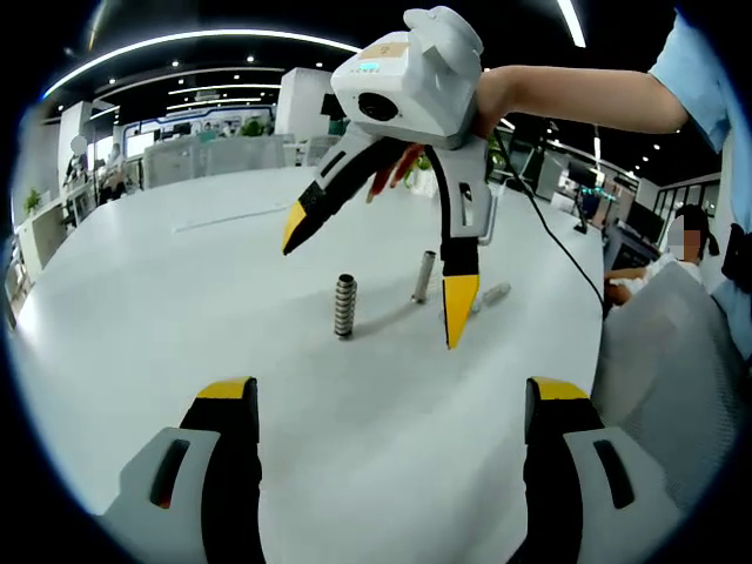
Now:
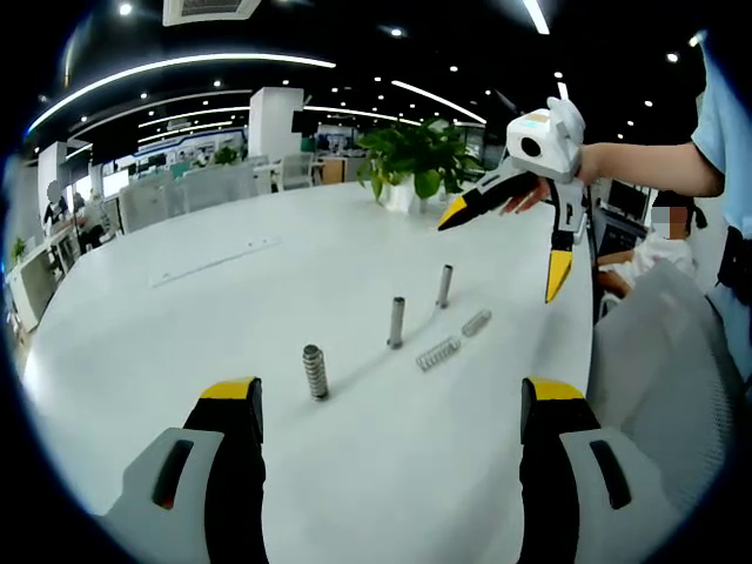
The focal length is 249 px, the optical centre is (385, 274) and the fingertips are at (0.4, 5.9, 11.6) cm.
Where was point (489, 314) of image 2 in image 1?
[508, 288]
